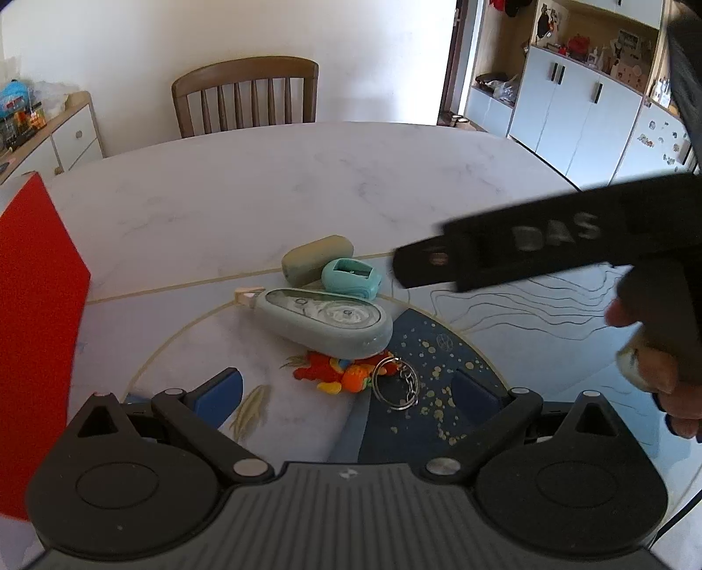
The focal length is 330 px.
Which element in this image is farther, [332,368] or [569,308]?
[569,308]

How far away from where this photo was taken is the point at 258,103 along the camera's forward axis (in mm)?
917

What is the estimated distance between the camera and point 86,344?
18.1cm

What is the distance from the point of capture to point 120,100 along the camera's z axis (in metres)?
0.761

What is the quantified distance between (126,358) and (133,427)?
5.68 inches

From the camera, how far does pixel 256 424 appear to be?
163 millimetres

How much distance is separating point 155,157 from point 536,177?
21.00 inches

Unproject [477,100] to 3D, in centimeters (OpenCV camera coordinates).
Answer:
(115.3, -170.5, 240.4)

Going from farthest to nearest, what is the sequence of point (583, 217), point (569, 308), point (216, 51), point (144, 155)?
point (216, 51), point (144, 155), point (569, 308), point (583, 217)

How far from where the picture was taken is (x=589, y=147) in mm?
1508

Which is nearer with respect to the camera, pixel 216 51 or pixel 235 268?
pixel 235 268

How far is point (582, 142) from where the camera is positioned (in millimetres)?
1554

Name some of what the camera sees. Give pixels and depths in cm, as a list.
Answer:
- olive-grey eraser [319, 258]: 22.3 cm
- grey-green correction tape dispenser [324, 322]: 17.7 cm
- orange-and-red toy keychain [337, 373]: 17.2 cm
- patterned mat [525, 315]: 22.5 cm
- teal pencil sharpener [351, 277]: 21.0 cm

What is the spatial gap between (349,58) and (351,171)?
889 mm

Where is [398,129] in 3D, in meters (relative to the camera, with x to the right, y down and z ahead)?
(0.076, -0.243, 0.447)

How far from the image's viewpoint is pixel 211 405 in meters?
0.103

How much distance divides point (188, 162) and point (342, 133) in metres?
0.210

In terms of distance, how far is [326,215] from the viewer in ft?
0.946
